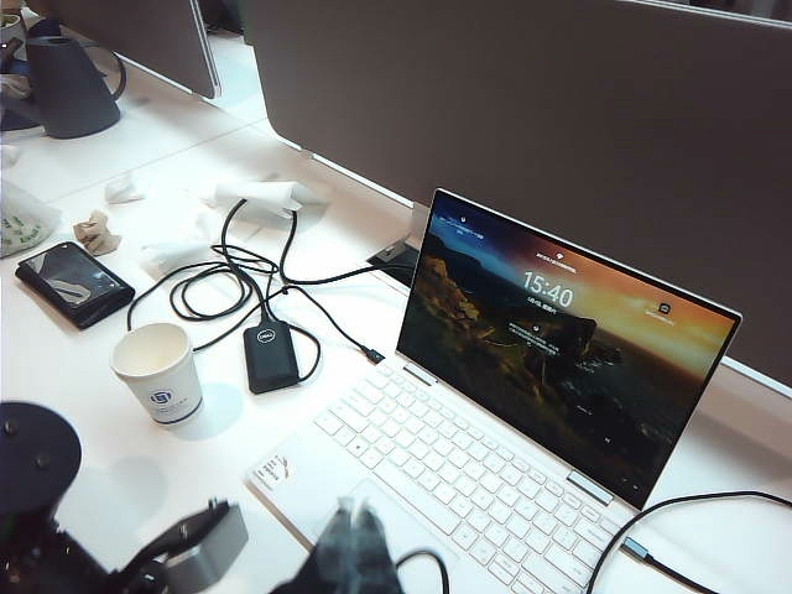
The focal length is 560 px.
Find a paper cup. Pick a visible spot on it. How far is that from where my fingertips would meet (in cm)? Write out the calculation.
Where the fingertips would meet: pixel (350, 514), depth ≈ 9.6 cm
Paper cup: pixel (159, 370), depth ≈ 52.6 cm
Forward = object depth − fingertip depth = 52.6 − 9.6 = 43.0 cm
Right of the fingertips ≈ -21.8 cm
Down from the fingertips ≈ 3.3 cm
Total distance = √(forward² + right² + down²) = √(43.0² + (-21.8)² + 3.3²) = 48.3 cm
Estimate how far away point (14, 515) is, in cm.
26.9
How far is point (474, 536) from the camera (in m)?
0.48
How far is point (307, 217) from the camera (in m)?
0.89
